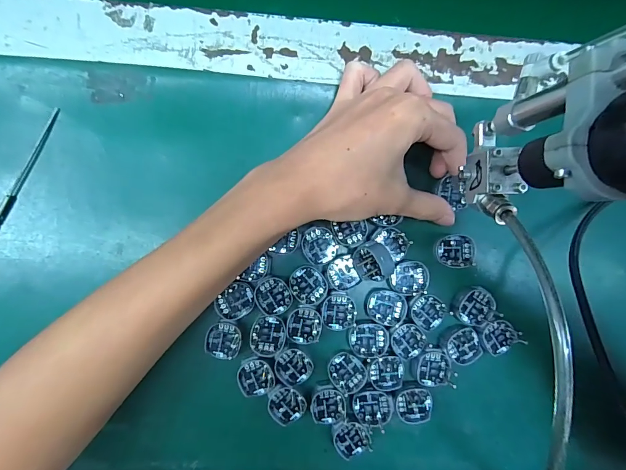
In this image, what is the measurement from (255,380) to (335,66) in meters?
0.24

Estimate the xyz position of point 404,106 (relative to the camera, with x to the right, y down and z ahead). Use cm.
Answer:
(5.3, -7.4, 19.8)

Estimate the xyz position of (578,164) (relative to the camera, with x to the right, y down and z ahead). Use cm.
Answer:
(9.1, -2.4, 11.8)

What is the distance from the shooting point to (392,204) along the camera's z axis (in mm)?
221

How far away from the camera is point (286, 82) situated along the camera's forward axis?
0.26m

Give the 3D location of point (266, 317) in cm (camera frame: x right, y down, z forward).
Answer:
(-3.3, 5.9, 24.7)

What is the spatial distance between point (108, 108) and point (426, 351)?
0.945ft

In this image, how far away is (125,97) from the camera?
243 mm

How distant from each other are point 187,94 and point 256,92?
0.05m

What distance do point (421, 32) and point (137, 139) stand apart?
22.7 cm

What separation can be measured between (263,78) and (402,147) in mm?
122

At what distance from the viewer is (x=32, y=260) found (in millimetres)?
245

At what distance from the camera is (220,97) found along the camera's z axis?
0.25 m

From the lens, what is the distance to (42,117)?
243 millimetres

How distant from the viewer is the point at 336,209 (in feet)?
0.67

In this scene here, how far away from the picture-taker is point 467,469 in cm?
26.3

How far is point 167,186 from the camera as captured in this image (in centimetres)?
25.0

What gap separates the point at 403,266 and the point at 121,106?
233mm
